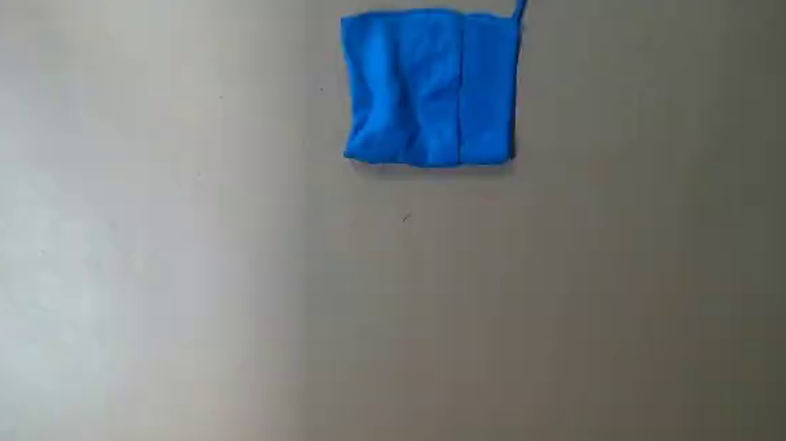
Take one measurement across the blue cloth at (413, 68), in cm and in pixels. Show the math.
True size ~ 16.7 cm
Opposite edges: (347, 70), (515, 66)
Size in pixels = sqrt((515 - 347)**2 + (70 - 66)**2) = 168 px
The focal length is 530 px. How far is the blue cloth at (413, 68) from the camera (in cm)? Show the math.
Depth = focal length * true size / size in pixels = 530 * 16.7 / 168 = 52.7 cm
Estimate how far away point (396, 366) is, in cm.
61.1
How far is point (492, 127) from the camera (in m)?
0.539
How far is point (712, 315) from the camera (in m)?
0.588
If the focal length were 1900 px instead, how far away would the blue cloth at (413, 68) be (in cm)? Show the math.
Depth = focal length * true size / size in pixels = 1900 * 16.7 / 168 = 188.9 cm
